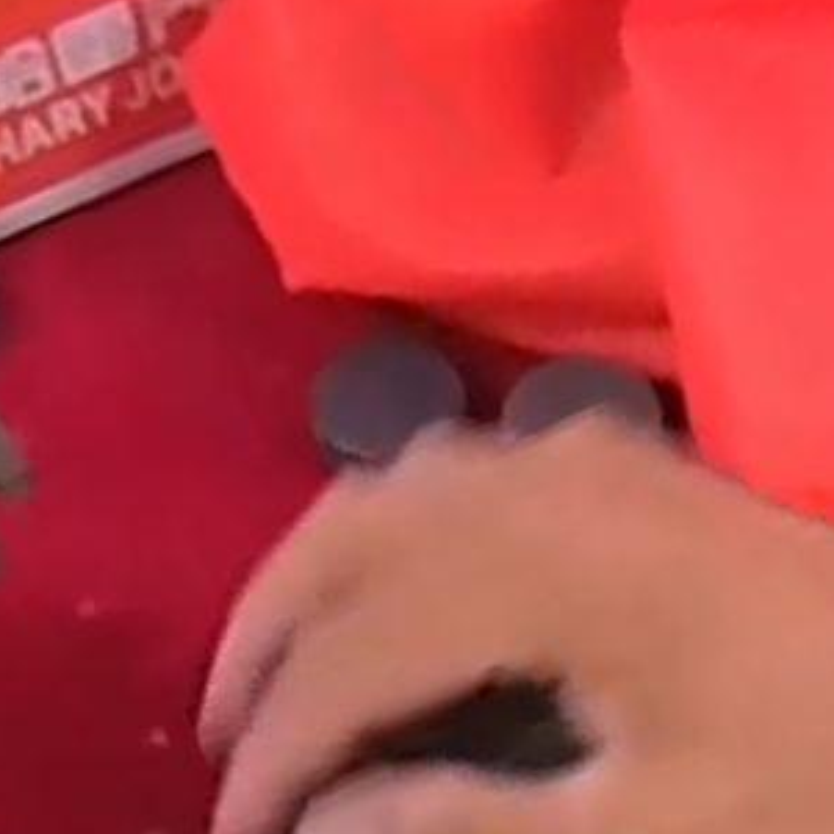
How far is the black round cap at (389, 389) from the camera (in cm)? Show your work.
Opposite edges: (314, 434), (449, 358)
Physical size ≈ 3.4 cm
Size in the image = √((449 − 314)² + (434 − 358)²) = 155 px
Focal length ≈ 2140 px
Distance = focal length × physical size ÷ size in the image = 2140 × 3.4 ÷ 155 = 46.9 cm
